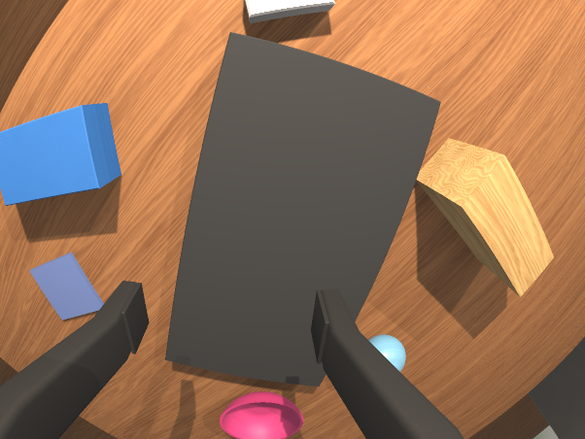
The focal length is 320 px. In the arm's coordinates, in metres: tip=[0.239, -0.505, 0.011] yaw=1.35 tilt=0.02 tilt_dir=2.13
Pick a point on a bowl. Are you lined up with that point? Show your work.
Bowl: at (261, 417)
Where the gripper would land: (239, 218)
Gap right in the image: about 0.021 m
Gap up in the image: about -0.243 m
Image right, in the arm's axes = (cos(yaw), sin(yaw)) = (cos(1.35), sin(1.35)) = (0.219, 0.976)
Image up, in the arm's axes = (-sin(yaw), cos(yaw)) = (-0.976, 0.219)
Move = gap right * image right + gap up * image up = 0.021 * (0.219, 0.976) + (-0.243) * (-0.976, 0.219) = (0.242, -0.033) m
Target = tip + move = (0.239, -0.505) + (0.242, -0.033) = (0.481, -0.538) m
Length of the move = sqrt(0.242^2 + (-0.033)^2) = 0.244 m
Lined up (within 0.02 m)? 0.244 >= 0.02, so no
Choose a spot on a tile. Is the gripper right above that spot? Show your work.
Tile: at (67, 287)
Where the gripper would land: (239, 218)
Gap right in the image: about -0.155 m
Gap up in the image: about -0.079 m
Image right, in the arm's axes = (cos(yaw), sin(yaw)) = (cos(1.35), sin(1.35)) = (0.219, 0.976)
Image up, in the arm's axes = (-sin(yaw), cos(yaw)) = (-0.976, 0.219)
Move = gap right * image right + gap up * image up = -0.155 * (0.219, 0.976) + (-0.079) * (-0.976, 0.219) = (0.043, -0.169) m
Target = tip + move = (0.239, -0.505) + (0.043, -0.169) = (0.282, -0.674) m
Length of the move = sqrt(0.043^2 + (-0.169)^2) = 0.174 m
Lined up (within 0.02 m)? 0.174 >= 0.02, so no
